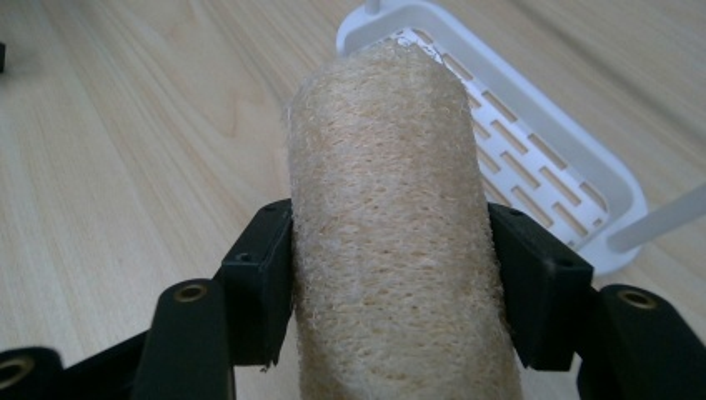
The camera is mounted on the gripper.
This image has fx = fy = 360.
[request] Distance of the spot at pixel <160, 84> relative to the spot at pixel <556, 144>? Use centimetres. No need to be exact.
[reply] Approx. 20 centimetres
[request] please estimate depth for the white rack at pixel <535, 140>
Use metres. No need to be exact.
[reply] Approx. 0.17 metres
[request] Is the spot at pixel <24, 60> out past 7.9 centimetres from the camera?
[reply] Yep
